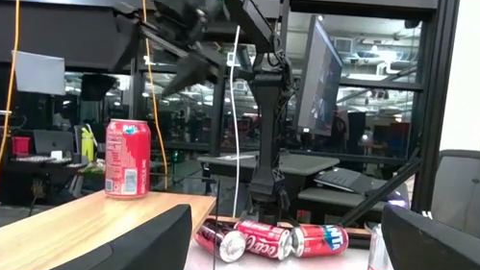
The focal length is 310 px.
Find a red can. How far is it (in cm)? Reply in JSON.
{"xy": [129, 134], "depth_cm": 47.9}
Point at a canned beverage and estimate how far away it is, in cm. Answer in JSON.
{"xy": [267, 237], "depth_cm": 64.7}
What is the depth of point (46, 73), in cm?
319.5
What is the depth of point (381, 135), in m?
3.474
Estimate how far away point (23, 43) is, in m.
3.230
